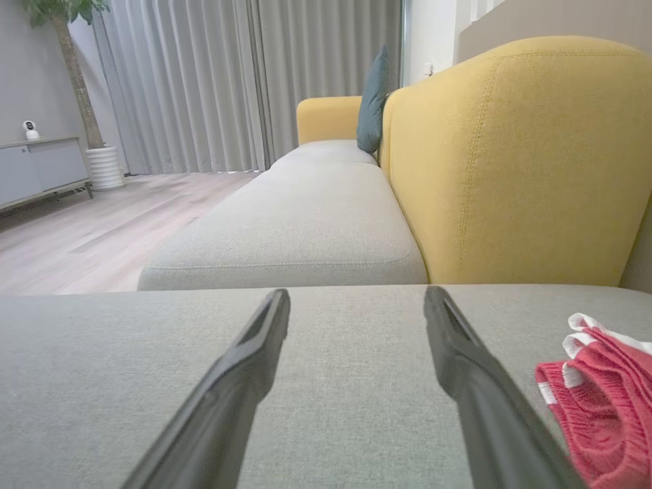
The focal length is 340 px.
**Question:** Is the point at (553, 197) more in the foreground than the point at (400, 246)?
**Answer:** Yes.

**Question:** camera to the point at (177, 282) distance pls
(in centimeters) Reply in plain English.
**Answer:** Roughly 64 centimeters.

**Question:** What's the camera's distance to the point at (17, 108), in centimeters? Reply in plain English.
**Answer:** Roughly 271 centimeters.

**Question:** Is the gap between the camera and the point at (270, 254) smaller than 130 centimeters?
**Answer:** Yes.

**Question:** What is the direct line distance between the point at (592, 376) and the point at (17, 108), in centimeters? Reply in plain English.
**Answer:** ~374 centimeters

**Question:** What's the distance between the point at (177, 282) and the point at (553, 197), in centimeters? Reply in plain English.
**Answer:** I get 65 centimeters.

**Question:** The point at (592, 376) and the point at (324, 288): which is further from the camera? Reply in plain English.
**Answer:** I think the point at (324, 288).

